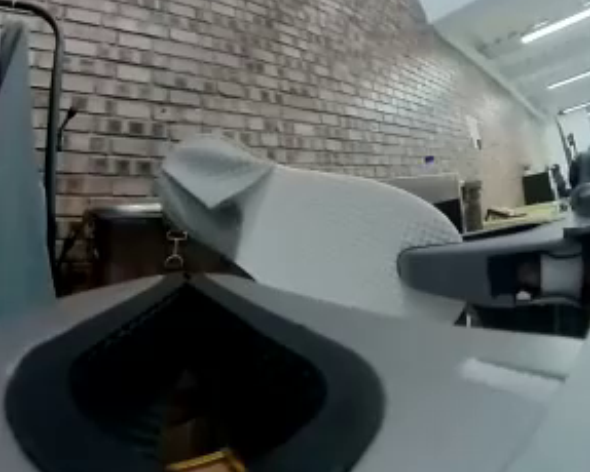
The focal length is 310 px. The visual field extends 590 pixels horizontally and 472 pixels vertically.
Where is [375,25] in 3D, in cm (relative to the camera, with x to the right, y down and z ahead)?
(66.3, -140.6, 192.3)

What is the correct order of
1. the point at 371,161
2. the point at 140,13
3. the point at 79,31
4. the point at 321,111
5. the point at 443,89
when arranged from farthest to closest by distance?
the point at 443,89
the point at 371,161
the point at 321,111
the point at 140,13
the point at 79,31

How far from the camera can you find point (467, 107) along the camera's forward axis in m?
3.253

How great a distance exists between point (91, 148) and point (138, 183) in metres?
0.172

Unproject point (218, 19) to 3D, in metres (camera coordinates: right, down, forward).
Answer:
(-0.255, -0.837, 0.988)

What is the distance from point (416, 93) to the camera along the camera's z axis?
7.389ft

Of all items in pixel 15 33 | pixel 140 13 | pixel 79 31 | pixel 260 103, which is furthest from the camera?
pixel 260 103

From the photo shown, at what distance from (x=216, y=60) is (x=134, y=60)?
0.331m

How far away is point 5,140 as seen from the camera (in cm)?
26.0

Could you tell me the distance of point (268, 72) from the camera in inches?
45.92

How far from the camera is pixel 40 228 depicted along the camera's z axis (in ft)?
1.031

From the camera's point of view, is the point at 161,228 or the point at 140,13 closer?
the point at 161,228

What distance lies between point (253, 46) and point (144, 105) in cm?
58.8

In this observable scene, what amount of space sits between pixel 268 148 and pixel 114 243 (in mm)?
814

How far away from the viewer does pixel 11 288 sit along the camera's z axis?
27.9 cm

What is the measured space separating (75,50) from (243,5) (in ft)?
2.608

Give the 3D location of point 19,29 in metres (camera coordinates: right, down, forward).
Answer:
(-0.382, -0.273, 0.252)

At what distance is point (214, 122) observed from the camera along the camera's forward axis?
3.224 feet

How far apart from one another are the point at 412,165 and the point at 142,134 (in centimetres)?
173.5

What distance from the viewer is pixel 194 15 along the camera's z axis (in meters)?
0.906

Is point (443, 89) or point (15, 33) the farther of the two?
point (443, 89)

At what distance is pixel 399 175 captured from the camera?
1.898 metres

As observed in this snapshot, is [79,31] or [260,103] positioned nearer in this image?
[79,31]
